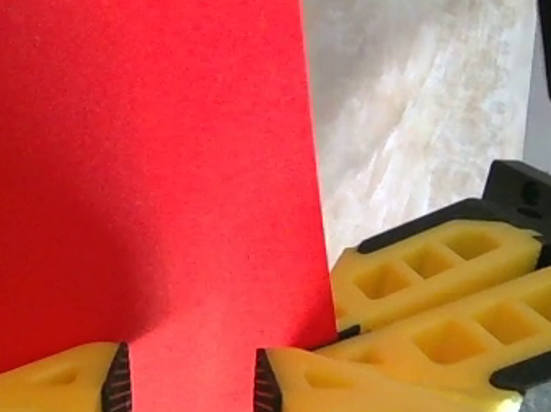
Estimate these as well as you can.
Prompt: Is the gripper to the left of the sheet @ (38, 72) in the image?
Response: no

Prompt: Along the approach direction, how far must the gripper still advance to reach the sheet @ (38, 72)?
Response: Measured along the approach axis, the fingertips are short of the sheet @ (38, 72) by 0.012 m.

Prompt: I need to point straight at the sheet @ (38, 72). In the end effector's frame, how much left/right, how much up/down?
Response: The sideways and vertical offset from the gripper's axis to the sheet @ (38, 72) is 0.021 m to the left and 0.043 m up.

